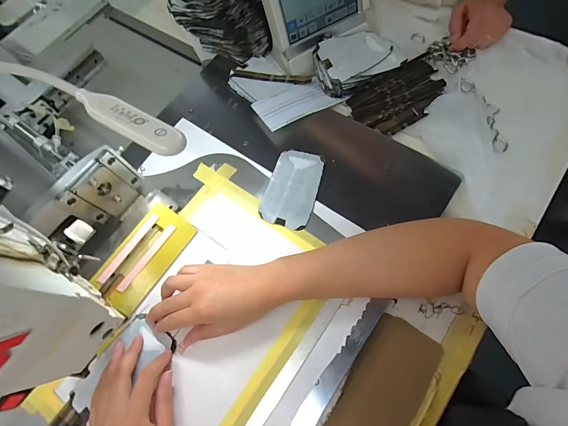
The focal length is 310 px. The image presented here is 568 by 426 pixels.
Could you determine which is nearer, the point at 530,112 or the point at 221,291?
the point at 221,291

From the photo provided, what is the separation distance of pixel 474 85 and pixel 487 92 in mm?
23

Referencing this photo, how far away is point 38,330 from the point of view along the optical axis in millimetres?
226

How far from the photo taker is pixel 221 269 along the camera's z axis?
0.38m

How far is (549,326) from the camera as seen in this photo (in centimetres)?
24.3

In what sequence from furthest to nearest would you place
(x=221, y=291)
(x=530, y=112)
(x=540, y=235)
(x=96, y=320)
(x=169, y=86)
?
(x=540, y=235) → (x=169, y=86) → (x=530, y=112) → (x=221, y=291) → (x=96, y=320)

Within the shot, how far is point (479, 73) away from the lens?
500 mm

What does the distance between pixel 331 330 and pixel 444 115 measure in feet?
1.11

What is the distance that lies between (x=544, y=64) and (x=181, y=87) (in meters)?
0.58

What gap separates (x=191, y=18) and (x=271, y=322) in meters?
0.48

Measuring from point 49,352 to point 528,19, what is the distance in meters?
1.70

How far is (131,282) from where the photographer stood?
40.5 cm

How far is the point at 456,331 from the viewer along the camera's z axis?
1.246ft

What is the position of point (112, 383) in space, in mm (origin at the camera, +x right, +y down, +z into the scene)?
(-188, 187, 343)

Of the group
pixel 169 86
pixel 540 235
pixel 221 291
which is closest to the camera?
pixel 221 291

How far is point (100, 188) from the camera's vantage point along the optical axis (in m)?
0.39

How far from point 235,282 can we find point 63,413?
0.853 ft

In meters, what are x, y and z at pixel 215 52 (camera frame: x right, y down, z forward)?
(-0.125, -0.291, 0.567)

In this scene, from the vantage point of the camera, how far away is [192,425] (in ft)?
1.17

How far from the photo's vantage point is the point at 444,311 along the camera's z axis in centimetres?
38.9

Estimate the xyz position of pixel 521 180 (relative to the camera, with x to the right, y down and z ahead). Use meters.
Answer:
(0.323, -0.044, 0.425)

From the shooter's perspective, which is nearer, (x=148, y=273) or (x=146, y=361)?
(x=146, y=361)

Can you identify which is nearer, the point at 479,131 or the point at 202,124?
the point at 479,131
